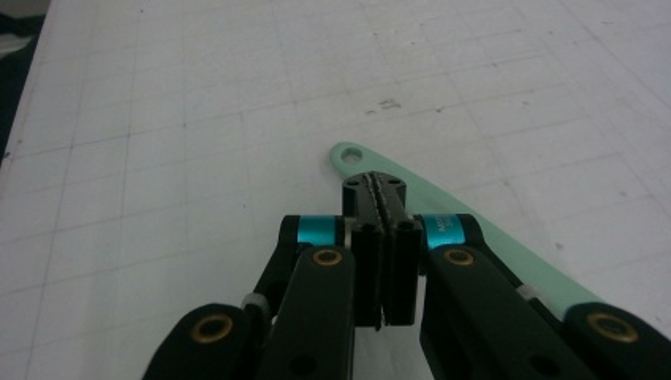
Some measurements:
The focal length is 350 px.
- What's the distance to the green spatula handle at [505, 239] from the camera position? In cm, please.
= 11.4
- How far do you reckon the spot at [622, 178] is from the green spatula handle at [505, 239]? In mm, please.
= 54
